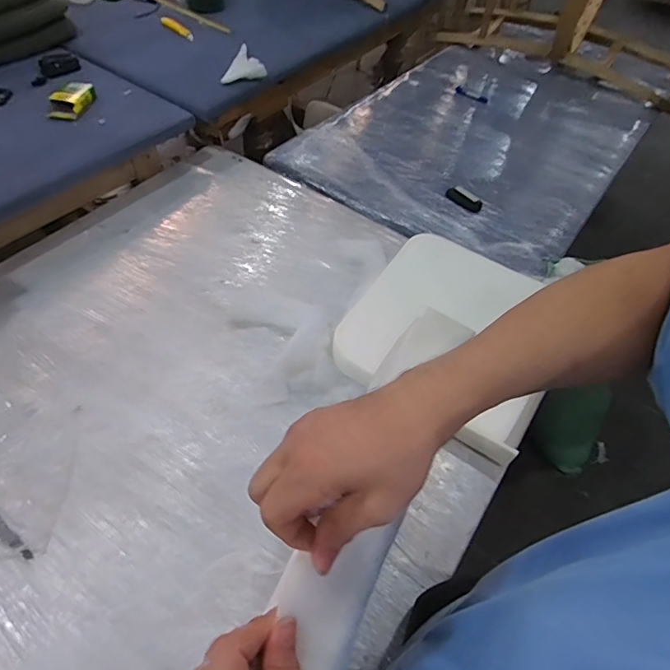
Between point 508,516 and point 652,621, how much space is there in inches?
49.49

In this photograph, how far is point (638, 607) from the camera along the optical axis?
0.687 ft

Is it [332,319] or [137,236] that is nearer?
[332,319]

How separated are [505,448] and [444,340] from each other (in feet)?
1.45

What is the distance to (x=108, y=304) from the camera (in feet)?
3.42

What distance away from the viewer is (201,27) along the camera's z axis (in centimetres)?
169.2

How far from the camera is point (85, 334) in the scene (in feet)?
3.25

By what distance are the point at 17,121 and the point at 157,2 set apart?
856mm

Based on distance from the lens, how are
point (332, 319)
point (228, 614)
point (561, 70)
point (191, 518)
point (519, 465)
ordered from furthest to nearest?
point (561, 70) > point (519, 465) > point (332, 319) > point (191, 518) > point (228, 614)

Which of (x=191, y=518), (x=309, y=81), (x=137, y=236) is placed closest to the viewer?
(x=191, y=518)

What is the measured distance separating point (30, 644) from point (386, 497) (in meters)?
0.69

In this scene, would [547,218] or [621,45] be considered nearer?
[547,218]

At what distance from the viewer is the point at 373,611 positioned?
2.348 ft

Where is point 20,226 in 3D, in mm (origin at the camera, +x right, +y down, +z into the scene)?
(-726, -250, 1069)

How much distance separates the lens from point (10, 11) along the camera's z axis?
137.4cm

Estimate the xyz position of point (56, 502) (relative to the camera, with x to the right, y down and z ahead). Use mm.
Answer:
(-474, 286, 774)

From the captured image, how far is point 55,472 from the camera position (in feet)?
2.65

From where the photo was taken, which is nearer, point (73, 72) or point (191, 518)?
point (191, 518)

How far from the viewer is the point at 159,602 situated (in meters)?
0.70

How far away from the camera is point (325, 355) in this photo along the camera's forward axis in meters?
0.97

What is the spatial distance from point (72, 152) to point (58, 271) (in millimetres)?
346

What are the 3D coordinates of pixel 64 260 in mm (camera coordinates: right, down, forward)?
(-640, -176, 1093)

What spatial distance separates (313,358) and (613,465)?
3.963ft
